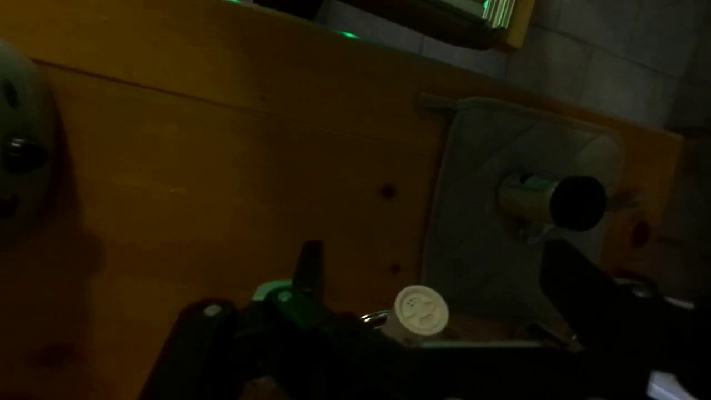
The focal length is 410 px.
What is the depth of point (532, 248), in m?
0.421
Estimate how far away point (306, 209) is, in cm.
36.2
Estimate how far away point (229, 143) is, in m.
0.336
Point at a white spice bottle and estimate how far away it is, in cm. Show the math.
Pixel: (421, 310)
Edges: (393, 303), (443, 329)
Size in pixels = √((443 - 393)² + (329 - 303)²) = 56 px
Physical size ≈ 4.0 cm
Distance from the camera = focal length × physical size / size in pixels = 410 × 4.0 / 56 = 29.3 cm
